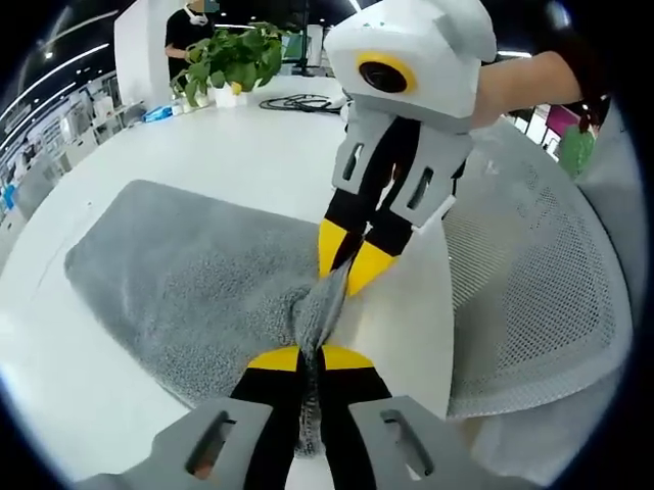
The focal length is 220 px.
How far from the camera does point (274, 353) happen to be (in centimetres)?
9.5

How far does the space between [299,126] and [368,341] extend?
1.439 ft

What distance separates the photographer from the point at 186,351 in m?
0.103

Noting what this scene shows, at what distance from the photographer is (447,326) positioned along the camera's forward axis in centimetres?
15.8

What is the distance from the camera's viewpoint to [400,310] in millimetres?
167

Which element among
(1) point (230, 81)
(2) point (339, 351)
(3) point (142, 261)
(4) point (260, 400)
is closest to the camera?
(4) point (260, 400)

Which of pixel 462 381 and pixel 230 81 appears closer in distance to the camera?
pixel 462 381

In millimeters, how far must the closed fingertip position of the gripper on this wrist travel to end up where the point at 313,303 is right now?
18

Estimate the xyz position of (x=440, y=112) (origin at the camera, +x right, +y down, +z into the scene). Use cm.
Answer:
(5.8, -6.5, 7.6)

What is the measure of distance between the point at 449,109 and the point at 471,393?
0.649 feet

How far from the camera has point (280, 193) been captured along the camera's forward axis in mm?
251

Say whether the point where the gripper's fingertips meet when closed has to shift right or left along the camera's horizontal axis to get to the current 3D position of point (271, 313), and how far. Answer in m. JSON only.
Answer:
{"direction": "left", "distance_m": 0.027}

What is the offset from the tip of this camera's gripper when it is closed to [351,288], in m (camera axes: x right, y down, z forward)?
(0.023, -0.024, 0.016)

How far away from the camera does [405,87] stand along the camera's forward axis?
0.073 m

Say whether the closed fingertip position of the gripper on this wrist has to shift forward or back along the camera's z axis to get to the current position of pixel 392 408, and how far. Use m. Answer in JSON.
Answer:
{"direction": "back", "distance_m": 0.072}

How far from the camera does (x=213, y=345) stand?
4.27 inches

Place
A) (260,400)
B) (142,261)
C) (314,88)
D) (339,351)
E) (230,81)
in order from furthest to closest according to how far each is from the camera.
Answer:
(314,88) > (230,81) > (142,261) > (339,351) > (260,400)

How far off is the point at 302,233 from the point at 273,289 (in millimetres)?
54

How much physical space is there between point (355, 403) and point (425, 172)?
0.118 m

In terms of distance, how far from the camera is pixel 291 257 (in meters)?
0.154

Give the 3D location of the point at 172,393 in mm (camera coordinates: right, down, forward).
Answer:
(-96, 94, 91)

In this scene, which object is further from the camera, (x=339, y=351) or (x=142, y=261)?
(x=142, y=261)

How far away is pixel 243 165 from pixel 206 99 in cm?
54.2

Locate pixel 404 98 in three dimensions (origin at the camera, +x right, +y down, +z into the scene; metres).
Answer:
(0.042, -0.075, 0.083)

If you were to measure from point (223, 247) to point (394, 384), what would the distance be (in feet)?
0.542

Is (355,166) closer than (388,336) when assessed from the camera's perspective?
Yes

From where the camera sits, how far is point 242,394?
0.202 feet
